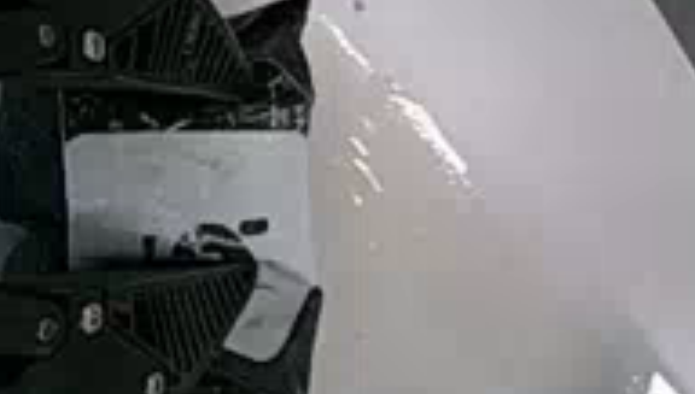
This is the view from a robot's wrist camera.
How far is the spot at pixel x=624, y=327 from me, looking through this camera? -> It's 33.2 centimetres away.
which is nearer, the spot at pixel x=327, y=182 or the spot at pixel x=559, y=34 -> The spot at pixel x=327, y=182 sits closer.
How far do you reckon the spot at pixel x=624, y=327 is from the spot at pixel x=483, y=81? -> They're about 12.9 centimetres apart.
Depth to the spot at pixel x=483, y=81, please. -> The camera is 29.8 centimetres from the spot at pixel x=483, y=81.
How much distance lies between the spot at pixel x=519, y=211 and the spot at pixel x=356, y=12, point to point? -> 10.0 centimetres
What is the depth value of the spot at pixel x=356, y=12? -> Around 26.9 centimetres.
